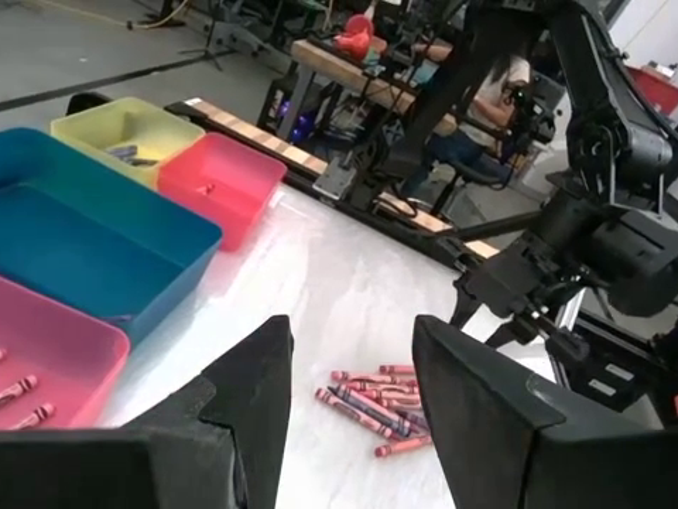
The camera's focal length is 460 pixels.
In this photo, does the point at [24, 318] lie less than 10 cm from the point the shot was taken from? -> no
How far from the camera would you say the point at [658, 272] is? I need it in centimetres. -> 39.0 cm
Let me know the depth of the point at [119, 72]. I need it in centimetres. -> 290.2 cm
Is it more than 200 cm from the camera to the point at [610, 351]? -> no
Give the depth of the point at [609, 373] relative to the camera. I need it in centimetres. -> 80.1 cm
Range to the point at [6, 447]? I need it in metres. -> 0.033 m
